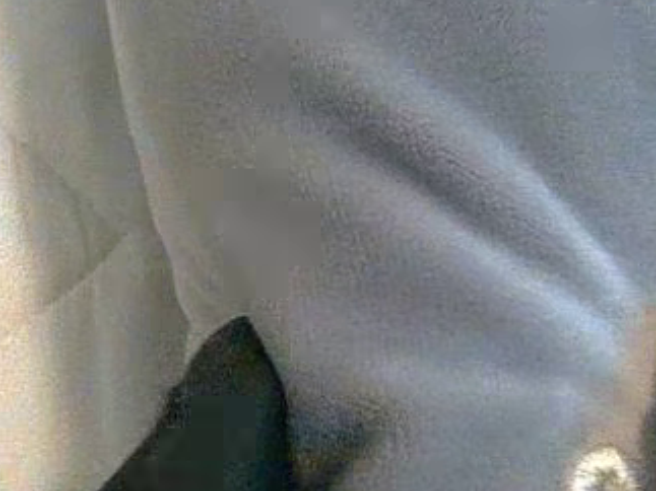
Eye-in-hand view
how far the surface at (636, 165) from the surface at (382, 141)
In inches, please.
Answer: 1.0
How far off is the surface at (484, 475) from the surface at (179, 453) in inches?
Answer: 1.0
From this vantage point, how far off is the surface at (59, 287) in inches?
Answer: 5.7
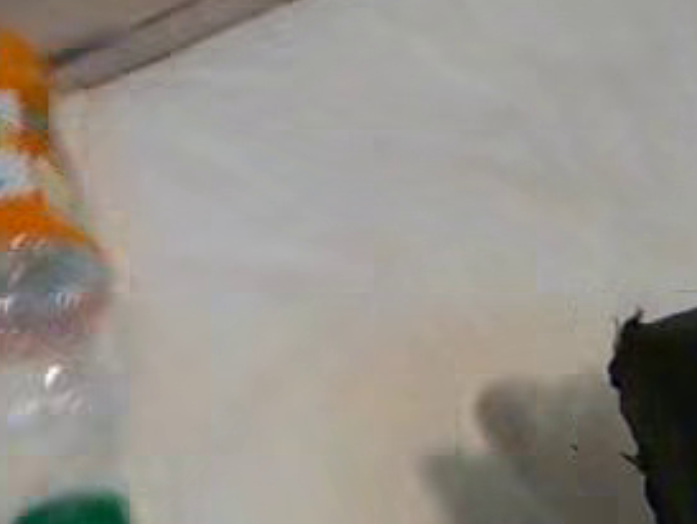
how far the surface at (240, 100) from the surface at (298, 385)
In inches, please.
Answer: 6.0
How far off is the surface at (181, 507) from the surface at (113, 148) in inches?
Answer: 6.1
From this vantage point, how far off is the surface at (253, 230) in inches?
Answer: 14.7
